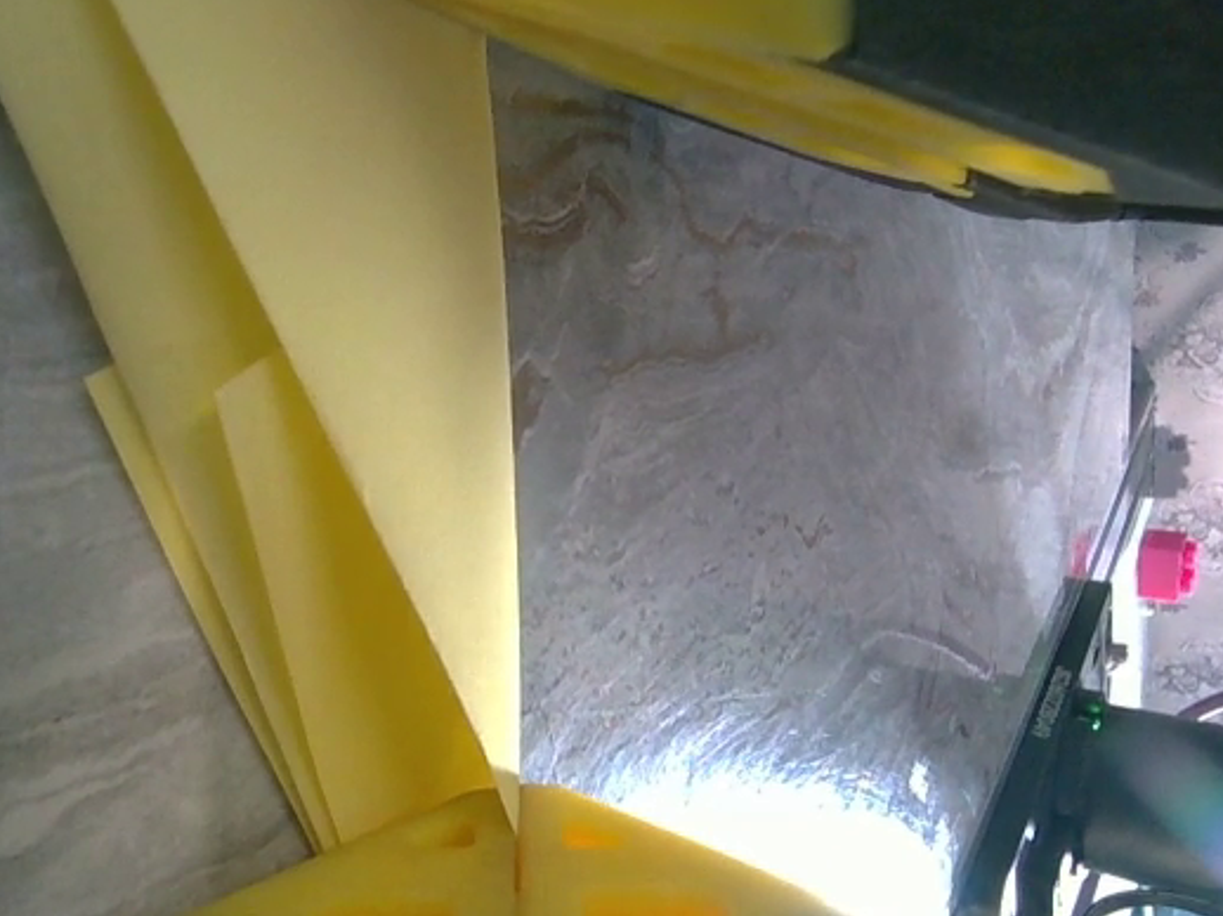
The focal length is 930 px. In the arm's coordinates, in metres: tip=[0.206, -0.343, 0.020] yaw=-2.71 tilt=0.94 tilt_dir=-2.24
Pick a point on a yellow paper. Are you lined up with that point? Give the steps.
Yellow paper: pixel (105, 390)
Going straight down, the gripper lands at: (456, 820)
Error right in the image: about -0.038 m
Error up in the image: about 0.045 m
Image right, in the arm's axes = (cos(yaw), sin(yaw)) = (cos(-2.71), sin(-2.71)) = (-0.908, -0.418)
Image up, in the arm's axes = (-sin(yaw), cos(yaw)) = (0.418, -0.908)
Move = error right * image right + error up * image up = -0.038 * (-0.908, -0.418) + 0.045 * (0.418, -0.908) = (0.053, -0.025) m
New position = tip + move = (0.206, -0.343) + (0.053, -0.025) = (0.259, -0.368) m
Distance to move = sqrt(0.053^2 + (-0.025)^2) = 0.059 m
Lined up (within 0.02 m)? 0.059 >= 0.02, so no
